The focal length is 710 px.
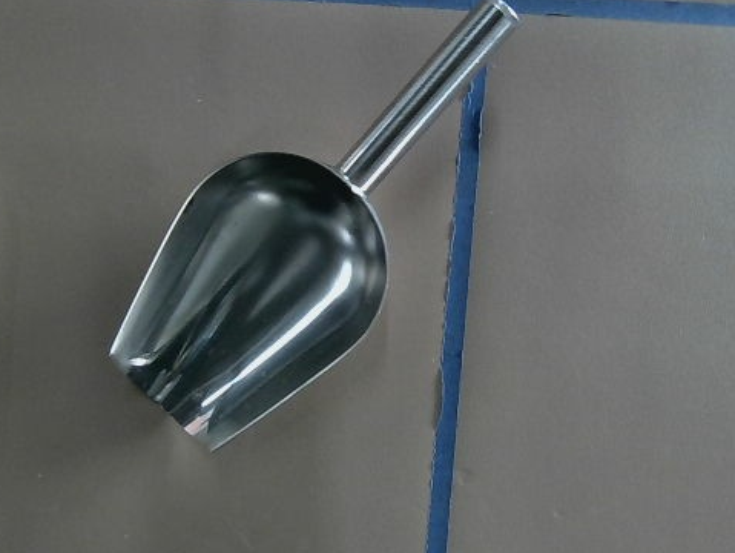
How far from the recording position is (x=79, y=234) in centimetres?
36.5

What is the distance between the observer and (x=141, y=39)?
0.362 metres

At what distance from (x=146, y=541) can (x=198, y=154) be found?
0.202 meters

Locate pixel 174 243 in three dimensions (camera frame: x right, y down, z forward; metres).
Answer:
(-0.090, -0.015, 0.329)

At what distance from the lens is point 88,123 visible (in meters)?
0.364

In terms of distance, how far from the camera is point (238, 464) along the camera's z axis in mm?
363

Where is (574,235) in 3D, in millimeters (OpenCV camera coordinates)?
(103, -20, 352)

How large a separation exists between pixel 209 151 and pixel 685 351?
0.259m

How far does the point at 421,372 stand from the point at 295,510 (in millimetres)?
96

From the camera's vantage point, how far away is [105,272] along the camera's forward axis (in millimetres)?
365

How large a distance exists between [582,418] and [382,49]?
0.688 feet

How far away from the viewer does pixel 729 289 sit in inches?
13.74

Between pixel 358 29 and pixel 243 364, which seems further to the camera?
pixel 358 29

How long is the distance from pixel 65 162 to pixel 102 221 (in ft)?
0.118

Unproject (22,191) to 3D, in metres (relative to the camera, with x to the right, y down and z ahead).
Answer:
(-0.178, -0.044, 0.366)

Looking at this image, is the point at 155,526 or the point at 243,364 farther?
the point at 155,526

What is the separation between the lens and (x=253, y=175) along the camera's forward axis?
1.049 ft

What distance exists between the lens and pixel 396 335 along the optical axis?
35.8 centimetres

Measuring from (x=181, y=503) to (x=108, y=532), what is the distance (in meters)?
0.042

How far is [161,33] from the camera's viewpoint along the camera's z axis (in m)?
0.361

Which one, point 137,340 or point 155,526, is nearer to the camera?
point 137,340
